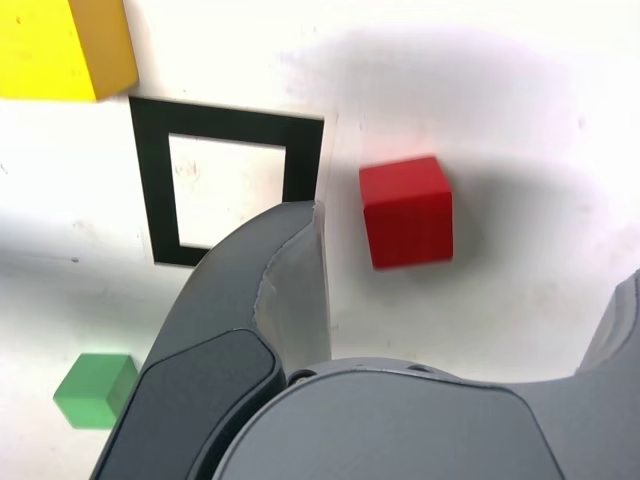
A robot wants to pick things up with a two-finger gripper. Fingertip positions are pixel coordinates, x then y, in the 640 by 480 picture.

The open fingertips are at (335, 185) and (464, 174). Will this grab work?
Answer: Yes

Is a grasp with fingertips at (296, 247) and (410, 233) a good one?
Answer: No

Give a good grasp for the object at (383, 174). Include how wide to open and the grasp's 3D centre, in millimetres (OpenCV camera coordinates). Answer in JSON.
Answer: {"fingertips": [[342, 210], [461, 193]], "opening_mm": 61, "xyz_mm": [44, -20, 204]}

